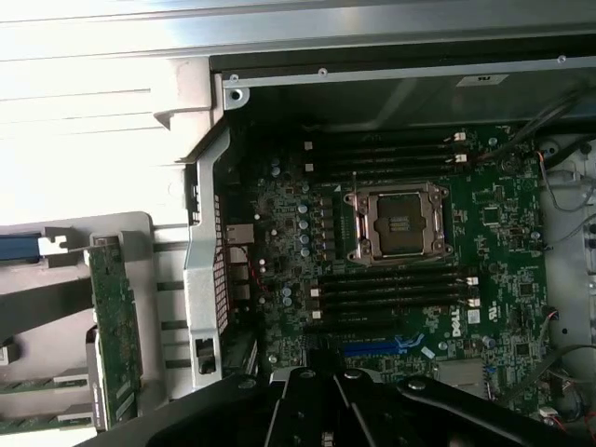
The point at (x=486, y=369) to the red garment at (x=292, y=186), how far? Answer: no red garment in view
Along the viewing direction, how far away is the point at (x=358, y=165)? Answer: roughly 354 mm
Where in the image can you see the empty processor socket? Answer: (x=396, y=224)
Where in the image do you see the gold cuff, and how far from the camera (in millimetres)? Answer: not in the image
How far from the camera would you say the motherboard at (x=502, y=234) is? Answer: roughly 356 mm
